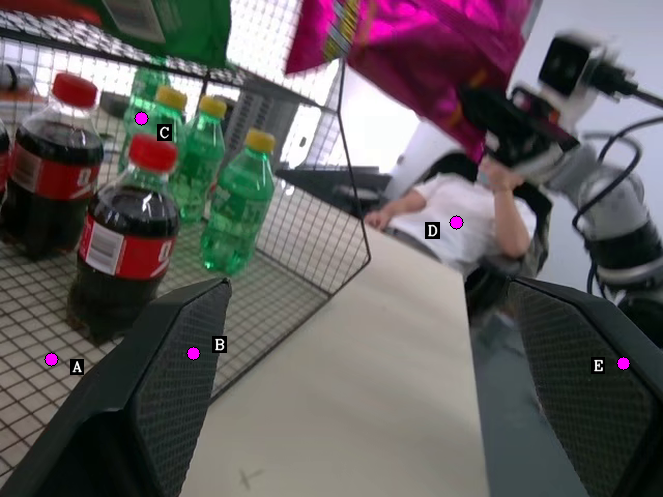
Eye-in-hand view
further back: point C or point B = Point C.
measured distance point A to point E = 13 inches.
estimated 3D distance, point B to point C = 15 inches.
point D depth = 55 inches.
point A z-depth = 11 inches.
